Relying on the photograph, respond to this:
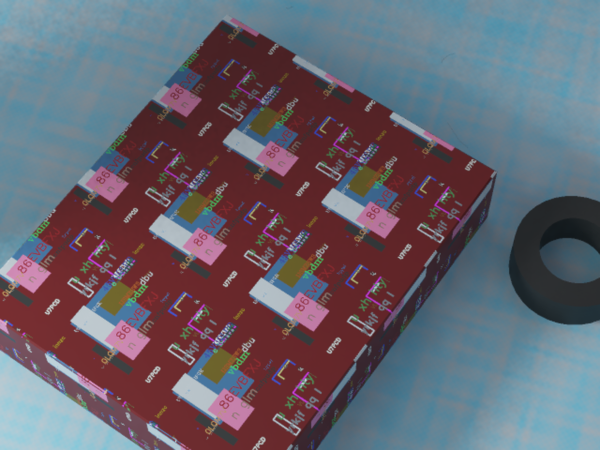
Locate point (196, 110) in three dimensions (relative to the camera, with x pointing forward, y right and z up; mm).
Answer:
(686, -46, 51)

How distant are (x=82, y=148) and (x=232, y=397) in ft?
0.543

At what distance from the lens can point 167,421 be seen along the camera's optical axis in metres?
0.618

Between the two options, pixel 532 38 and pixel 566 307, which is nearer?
pixel 566 307

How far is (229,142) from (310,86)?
0.046 metres

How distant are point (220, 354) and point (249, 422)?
0.032 metres

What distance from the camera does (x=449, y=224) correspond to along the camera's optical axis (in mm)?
659

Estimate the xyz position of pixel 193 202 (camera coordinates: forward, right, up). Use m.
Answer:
(0.664, -0.045, 0.009)

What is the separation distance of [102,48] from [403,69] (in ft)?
0.478

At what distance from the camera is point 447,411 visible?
0.665 meters

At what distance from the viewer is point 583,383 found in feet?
2.201

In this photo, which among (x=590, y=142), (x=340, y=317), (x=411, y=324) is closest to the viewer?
(x=340, y=317)

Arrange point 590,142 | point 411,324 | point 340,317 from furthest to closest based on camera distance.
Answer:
point 590,142, point 411,324, point 340,317

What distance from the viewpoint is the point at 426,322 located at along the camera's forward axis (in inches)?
26.95

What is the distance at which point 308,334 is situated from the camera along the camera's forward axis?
63.5 centimetres

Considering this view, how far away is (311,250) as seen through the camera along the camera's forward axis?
0.653 metres

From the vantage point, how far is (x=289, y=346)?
2.076 feet

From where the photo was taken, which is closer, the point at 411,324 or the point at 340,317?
the point at 340,317

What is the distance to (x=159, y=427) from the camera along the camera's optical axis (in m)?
0.617

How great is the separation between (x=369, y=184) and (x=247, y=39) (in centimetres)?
9.2

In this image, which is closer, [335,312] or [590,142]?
[335,312]

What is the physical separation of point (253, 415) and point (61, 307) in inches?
3.66

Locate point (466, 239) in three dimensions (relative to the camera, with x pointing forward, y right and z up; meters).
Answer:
(0.694, 0.074, -0.006)
